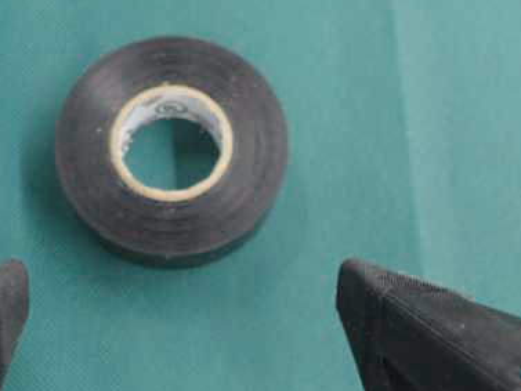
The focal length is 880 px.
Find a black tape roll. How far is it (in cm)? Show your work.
Location: (170, 76)
Edges: (55, 151), (286, 151)
Apparent span = 286 - 55 = 231 px
True span ~ 6.9 cm
Depth = focal length * true span / apparent span = 880 * 6.9 / 231 = 26.3 cm
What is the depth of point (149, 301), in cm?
26.9
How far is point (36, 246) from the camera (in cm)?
27.4
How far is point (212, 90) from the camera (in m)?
0.267
